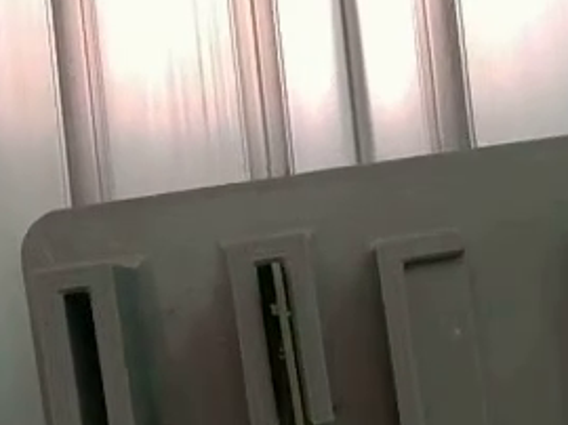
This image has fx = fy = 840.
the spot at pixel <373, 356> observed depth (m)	0.169
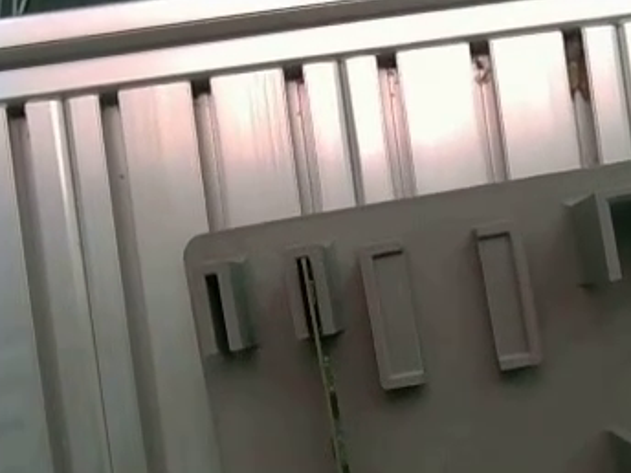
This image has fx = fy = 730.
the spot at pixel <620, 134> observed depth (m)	0.298
